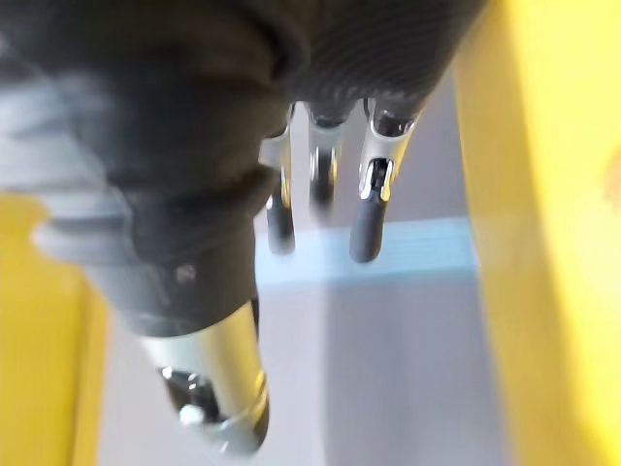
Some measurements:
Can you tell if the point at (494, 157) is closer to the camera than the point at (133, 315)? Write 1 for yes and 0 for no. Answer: 0
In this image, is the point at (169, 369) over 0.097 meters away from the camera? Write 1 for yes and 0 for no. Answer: 0
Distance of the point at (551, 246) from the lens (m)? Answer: Approximately 0.078 meters.
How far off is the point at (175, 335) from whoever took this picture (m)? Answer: Approximately 0.066 meters.
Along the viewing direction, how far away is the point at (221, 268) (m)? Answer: Approximately 0.066 meters.
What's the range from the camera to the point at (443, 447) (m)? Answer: Approximately 0.162 meters.
